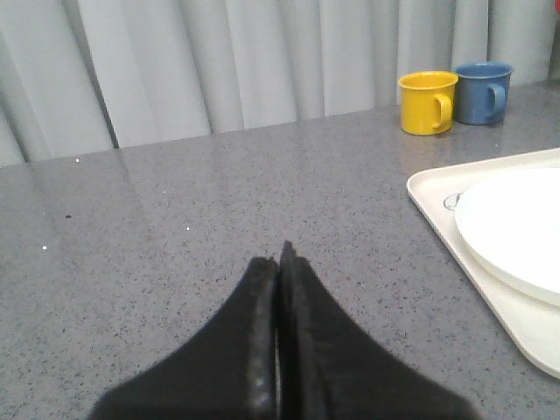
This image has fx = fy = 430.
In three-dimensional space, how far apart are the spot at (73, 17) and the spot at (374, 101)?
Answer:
47.2 cm
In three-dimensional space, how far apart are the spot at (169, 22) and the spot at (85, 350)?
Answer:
46.5 cm
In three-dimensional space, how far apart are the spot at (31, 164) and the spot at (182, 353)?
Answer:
73.4 cm
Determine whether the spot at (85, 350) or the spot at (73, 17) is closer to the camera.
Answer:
The spot at (85, 350)
